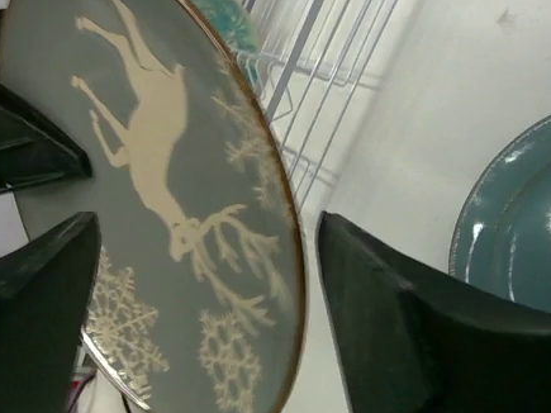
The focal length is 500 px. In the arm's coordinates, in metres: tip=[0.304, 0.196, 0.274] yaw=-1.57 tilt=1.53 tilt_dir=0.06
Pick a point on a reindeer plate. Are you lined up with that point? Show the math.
Reindeer plate: pixel (194, 327)
Where the gripper would land if lowered vertically: (266, 237)
Gap right in the image ~ -0.066 m
Gap up in the image ~ -0.009 m
Image right, in the arm's axes = (cos(yaw), sin(yaw)) = (cos(-1.57), sin(-1.57)) = (0.001, -1.000)
Image up, in the arm's axes = (-sin(yaw), cos(yaw)) = (1.000, 0.001)
Move = gap right * image right + gap up * image up = -0.066 * (0.001, -1.000) + (-0.009) * (1.000, 0.001) = (-0.009, 0.066) m
Goal = tip + move = (0.304, 0.196) + (-0.009, 0.066) = (0.295, 0.262) m
Length of the move = sqrt((-0.009)**2 + 0.066**2) = 0.067 m
Lined up (within 0.02 m)? 0.067 >= 0.02, so no
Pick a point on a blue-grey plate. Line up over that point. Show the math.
Blue-grey plate: pixel (535, 229)
Where the gripper would land if lowered vertically: (266, 237)
Gap right in the image ~ -0.018 m, after correcting for the viewing angle (in raw pixels, the point is right of the landing spot)
Gap up in the image ~ 0.077 m
Image right, in the arm's axes = (cos(yaw), sin(yaw)) = (cos(-1.57), sin(-1.57)) = (0.001, -1.000)
Image up, in the arm's axes = (-sin(yaw), cos(yaw)) = (1.000, 0.001)
Move = gap right * image right + gap up * image up = -0.018 * (0.001, -1.000) + 0.077 * (1.000, 0.001) = (0.077, 0.018) m
Goal = tip + move = (0.304, 0.196) + (0.077, 0.018) = (0.381, 0.214) m
Length of the move = sqrt(0.077**2 + 0.018**2) = 0.079 m
Already lined up (within 0.02 m)? 0.079 >= 0.02, so no
